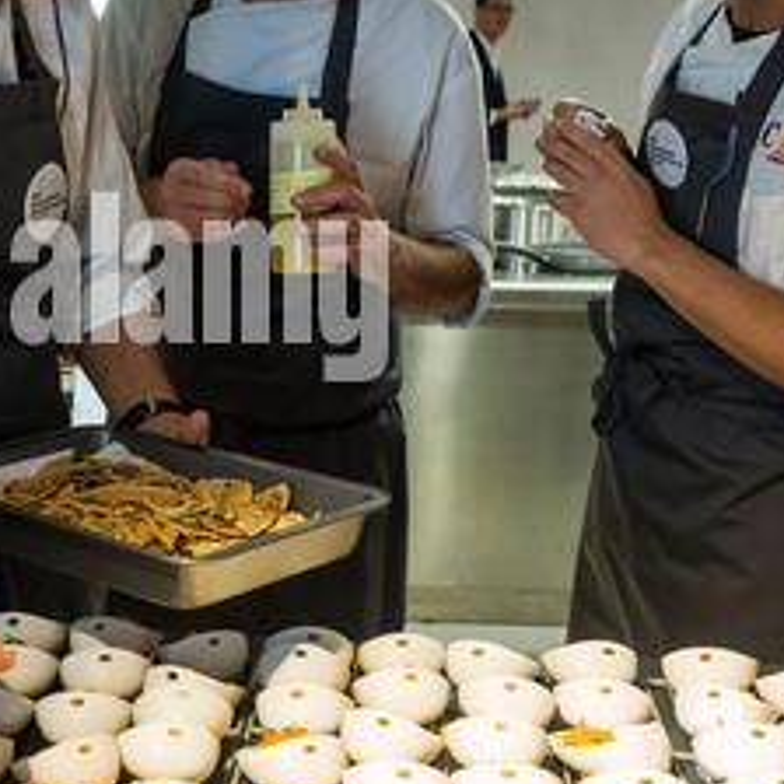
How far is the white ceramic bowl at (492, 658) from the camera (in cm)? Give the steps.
Edges: (444, 668), (537, 663)
Real size ~ 8.4 cm
Size in pixels = sqrt((537 - 444)**2 + (668 - 663)**2) = 93 px
Focal length ~ 1530 px
Distance from the camera = focal length * real size / size in pixels = 1530 * 8.4 / 93 = 138.2 cm
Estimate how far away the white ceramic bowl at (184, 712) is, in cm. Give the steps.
Edges: (134, 702), (234, 716)
Real size ~ 8.2 cm
Size in pixels = sqrt((234 - 134)**2 + (716 - 702)**2) = 101 px
Distance from the camera = focal length * real size / size in pixels = 1530 * 8.2 / 101 = 124.2 cm
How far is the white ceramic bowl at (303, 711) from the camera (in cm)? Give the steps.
Edges: (254, 701), (351, 708)
Real size ~ 8.0 cm
Size in pixels = sqrt((351 - 254)**2 + (708 - 701)**2) = 97 px
Distance from the camera = focal length * real size / size in pixels = 1530 * 8.0 / 97 = 126.2 cm
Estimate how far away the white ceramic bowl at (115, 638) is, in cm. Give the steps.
Edges: (68, 631), (161, 640)
Real size ~ 8.6 cm
Size in pixels = sqrt((161 - 68)**2 + (640 - 631)**2) = 93 px
Distance from the camera = focal length * real size / size in pixels = 1530 * 8.6 / 93 = 141.5 cm
